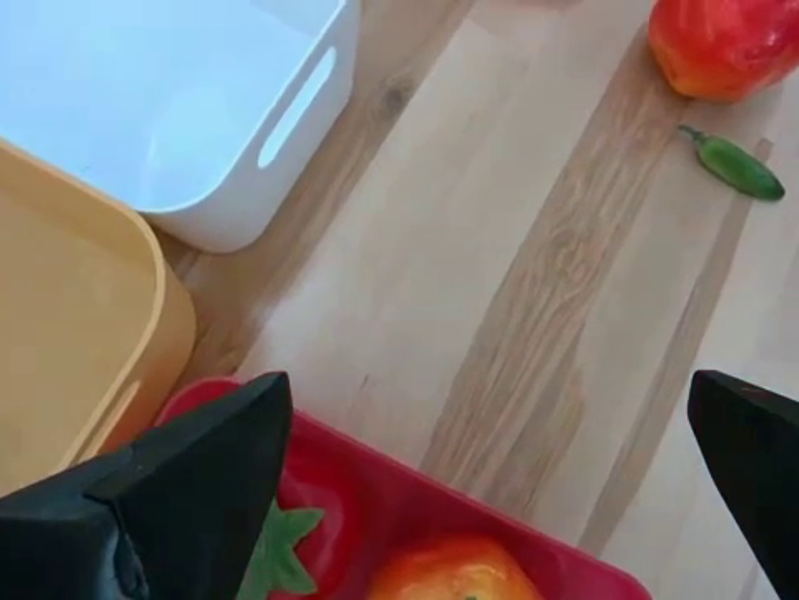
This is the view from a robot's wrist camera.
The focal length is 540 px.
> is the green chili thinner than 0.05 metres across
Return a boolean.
True
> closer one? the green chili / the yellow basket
yellow basket
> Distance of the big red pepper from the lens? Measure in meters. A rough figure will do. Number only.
0.25
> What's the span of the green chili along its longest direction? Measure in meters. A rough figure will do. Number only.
0.06
